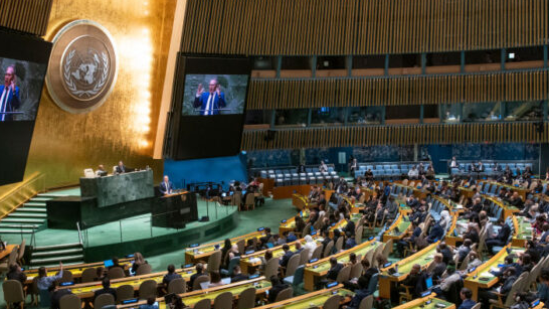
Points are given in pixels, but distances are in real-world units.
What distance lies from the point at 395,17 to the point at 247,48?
674 centimetres

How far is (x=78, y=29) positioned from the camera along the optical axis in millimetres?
18763

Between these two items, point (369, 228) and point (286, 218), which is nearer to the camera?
point (369, 228)

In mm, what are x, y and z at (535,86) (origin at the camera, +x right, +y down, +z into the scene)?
(10977, -2884, 25219)

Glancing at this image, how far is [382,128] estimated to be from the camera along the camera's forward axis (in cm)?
2740

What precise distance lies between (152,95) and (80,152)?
377cm

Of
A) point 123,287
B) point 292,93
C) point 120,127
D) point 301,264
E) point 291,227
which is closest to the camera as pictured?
point 123,287

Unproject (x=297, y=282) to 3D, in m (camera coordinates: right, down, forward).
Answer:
(0.45, 2.54, 11.80)

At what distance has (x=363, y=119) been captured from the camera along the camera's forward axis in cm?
2794

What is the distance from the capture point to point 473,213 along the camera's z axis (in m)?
15.9

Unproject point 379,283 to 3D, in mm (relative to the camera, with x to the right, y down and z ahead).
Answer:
(1946, 2389, 11055)

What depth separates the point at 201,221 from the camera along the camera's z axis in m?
18.3

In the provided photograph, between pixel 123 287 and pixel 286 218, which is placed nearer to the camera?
pixel 123 287

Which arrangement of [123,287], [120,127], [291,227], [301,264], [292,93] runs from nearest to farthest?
[123,287] → [301,264] → [291,227] → [120,127] → [292,93]

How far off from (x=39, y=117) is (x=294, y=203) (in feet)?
35.2

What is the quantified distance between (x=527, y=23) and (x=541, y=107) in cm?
399

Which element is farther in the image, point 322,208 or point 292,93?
point 292,93

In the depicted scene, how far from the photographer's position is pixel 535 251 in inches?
447

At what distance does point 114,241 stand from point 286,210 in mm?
9128

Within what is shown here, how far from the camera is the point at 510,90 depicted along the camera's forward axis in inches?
1009

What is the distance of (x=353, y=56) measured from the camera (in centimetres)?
2781

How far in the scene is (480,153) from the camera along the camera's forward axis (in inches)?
1163

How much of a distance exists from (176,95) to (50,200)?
21.5ft
